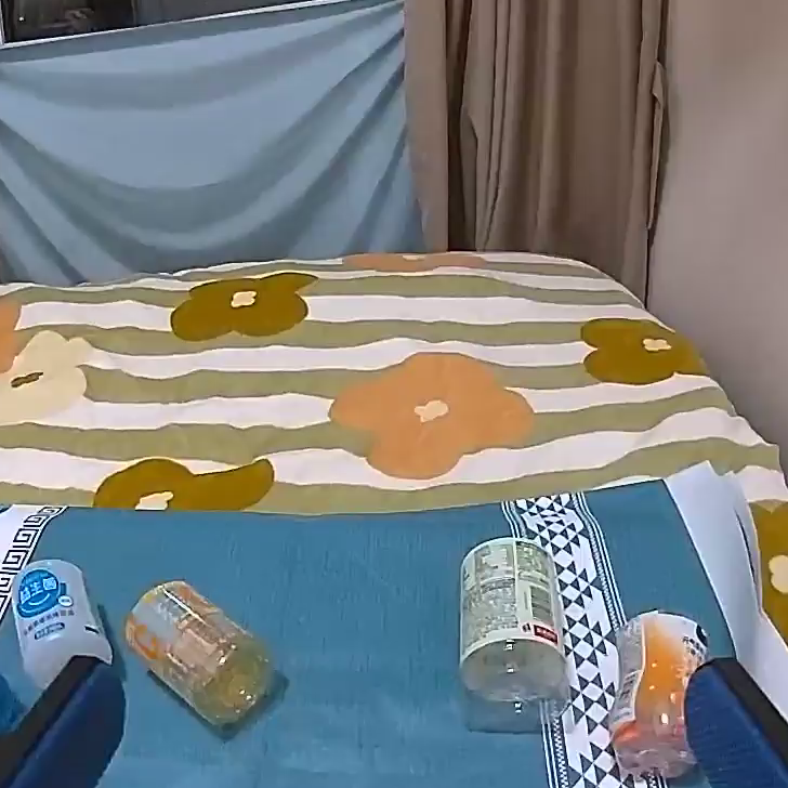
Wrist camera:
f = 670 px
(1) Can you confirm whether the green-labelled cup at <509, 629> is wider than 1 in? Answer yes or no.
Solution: yes
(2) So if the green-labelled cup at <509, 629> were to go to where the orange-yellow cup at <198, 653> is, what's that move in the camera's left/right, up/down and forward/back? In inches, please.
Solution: left 6.9 in, down 0.6 in, back 0.2 in
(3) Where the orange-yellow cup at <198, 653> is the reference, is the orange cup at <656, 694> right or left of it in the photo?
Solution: right
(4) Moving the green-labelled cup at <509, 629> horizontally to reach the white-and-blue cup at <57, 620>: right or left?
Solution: left
